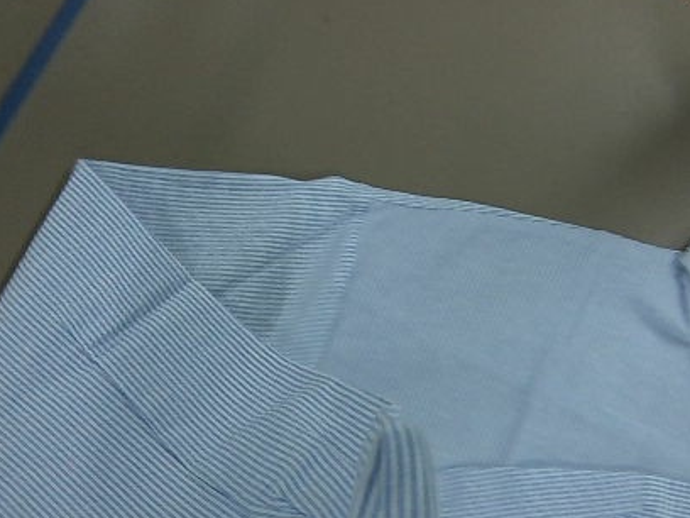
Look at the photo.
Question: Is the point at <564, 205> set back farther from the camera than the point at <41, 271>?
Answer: yes

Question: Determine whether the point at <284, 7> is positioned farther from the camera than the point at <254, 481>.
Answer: yes

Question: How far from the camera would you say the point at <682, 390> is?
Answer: 40.9 cm

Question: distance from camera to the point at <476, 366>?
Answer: 39.4 cm

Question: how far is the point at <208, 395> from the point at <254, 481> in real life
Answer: 4.5 cm

